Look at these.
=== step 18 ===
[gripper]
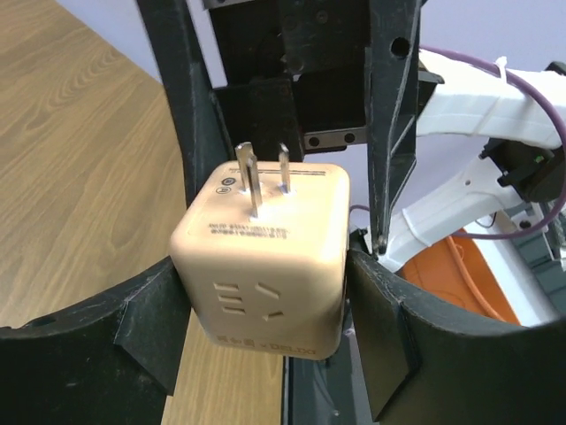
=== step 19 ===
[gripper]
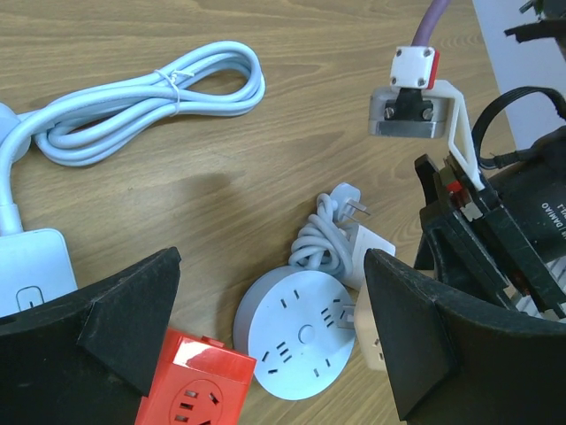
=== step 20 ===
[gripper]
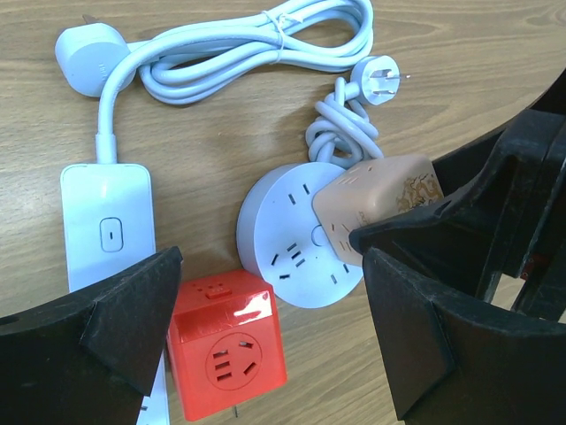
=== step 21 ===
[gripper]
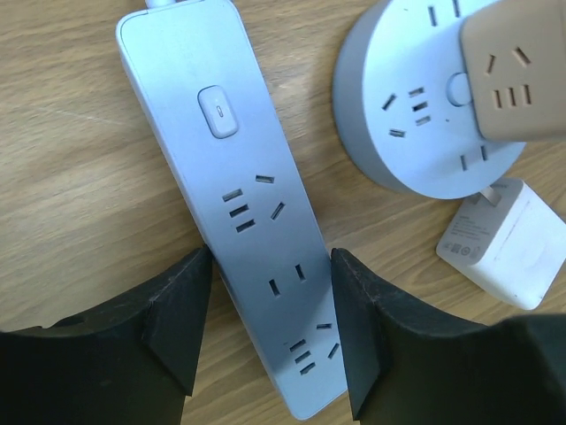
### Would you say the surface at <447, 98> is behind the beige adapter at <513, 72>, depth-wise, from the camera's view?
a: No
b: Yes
b

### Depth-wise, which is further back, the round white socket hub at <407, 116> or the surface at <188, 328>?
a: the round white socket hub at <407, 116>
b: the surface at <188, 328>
a

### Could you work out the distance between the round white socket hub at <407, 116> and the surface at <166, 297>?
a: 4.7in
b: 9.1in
a

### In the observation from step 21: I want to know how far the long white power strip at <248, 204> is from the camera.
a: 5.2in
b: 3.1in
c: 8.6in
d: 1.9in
a

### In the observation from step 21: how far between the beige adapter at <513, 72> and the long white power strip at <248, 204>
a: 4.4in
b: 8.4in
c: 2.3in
a

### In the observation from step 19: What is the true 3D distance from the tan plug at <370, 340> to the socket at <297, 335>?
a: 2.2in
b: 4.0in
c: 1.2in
a

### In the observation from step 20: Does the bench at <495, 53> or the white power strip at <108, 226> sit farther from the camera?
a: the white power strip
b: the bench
b

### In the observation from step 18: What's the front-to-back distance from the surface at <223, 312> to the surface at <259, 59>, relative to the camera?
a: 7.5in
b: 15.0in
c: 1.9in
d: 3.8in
c

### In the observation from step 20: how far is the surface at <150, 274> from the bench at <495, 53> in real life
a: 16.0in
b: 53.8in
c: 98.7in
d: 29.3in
a

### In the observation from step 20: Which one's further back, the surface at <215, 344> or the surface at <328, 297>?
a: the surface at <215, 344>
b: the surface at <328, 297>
b

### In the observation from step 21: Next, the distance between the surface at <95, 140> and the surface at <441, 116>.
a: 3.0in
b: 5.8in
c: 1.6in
b

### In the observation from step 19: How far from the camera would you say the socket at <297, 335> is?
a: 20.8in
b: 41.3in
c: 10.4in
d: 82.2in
c

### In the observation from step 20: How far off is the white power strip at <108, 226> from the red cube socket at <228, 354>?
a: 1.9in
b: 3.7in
b

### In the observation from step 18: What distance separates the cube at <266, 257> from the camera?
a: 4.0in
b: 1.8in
a

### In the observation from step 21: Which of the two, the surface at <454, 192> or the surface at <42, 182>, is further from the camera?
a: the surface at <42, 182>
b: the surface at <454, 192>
b

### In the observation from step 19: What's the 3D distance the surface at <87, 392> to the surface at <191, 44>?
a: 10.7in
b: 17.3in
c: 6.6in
a

